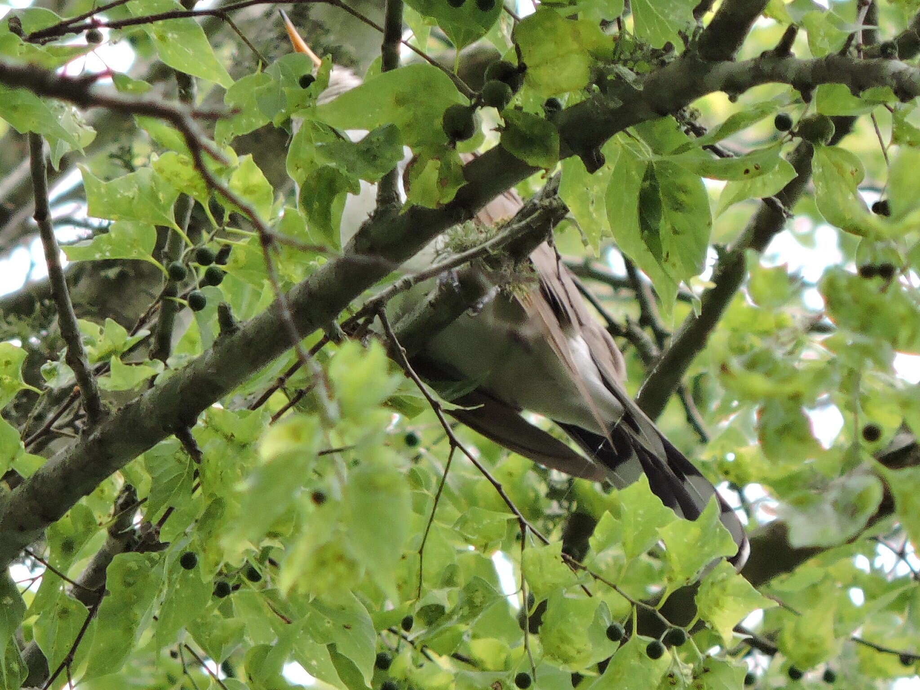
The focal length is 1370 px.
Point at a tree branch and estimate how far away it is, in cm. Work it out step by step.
Pixel: (62, 290)
Edge pixels: (28, 135), (92, 425)
Apparent size = √((92 − 28)² + (425 − 135)²) = 297 px
True size ≈ 12.4 cm
Depth = focal length × true size ÷ apparent size = 1370 × 12.4 ÷ 297 = 57.2 cm
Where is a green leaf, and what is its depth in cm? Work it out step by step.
Pixel: (396, 104)
Edge pixels: (316, 111), (465, 99)
Apparent size = √((465 − 316)² + (111 − 99)²) = 149 px
True size ≈ 5.4 cm
Depth = focal length × true size ÷ apparent size = 1370 × 5.4 ÷ 149 = 49.7 cm
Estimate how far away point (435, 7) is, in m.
0.497
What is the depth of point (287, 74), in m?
0.548
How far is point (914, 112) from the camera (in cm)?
49.8
